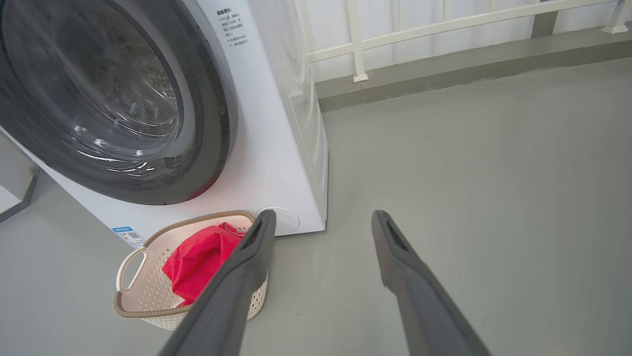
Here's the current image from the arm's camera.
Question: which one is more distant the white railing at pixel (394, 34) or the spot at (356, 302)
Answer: It's the white railing at pixel (394, 34).

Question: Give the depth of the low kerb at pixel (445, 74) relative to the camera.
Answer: 1.080 m from the camera.

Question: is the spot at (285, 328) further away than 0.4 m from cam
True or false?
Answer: true

